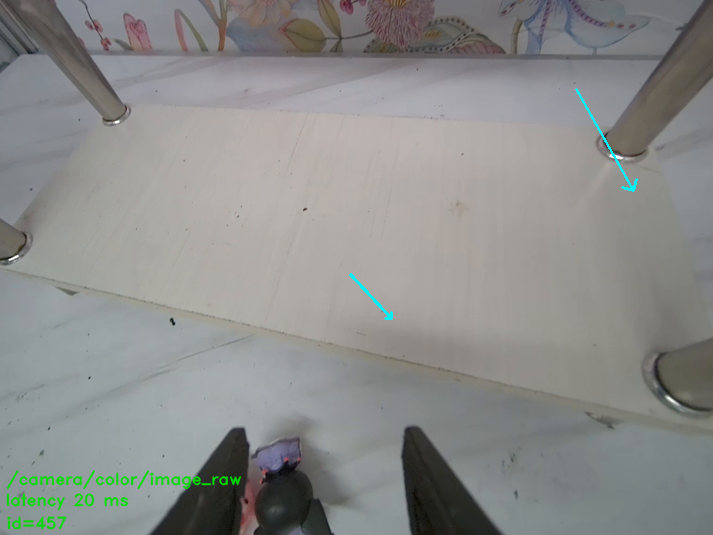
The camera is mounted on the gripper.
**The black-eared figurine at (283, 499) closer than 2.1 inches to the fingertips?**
no

